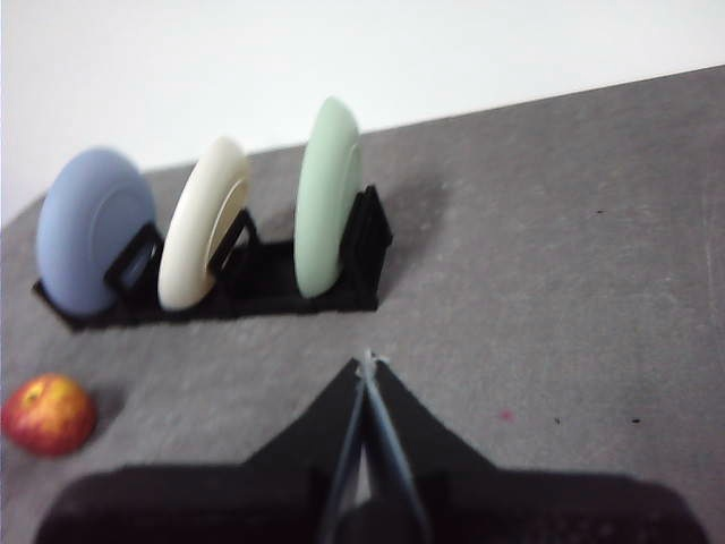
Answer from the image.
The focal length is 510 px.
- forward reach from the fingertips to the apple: 260 mm
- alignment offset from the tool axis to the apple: 283 mm left and 211 mm down
